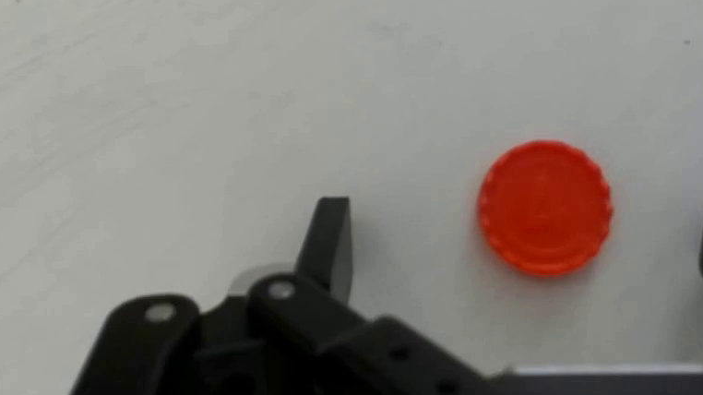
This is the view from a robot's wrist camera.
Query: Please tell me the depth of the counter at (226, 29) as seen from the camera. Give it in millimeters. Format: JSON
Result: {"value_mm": 163}
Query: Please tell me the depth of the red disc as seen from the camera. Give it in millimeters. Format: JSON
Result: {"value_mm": 162}
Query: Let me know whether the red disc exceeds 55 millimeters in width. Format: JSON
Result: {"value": false}
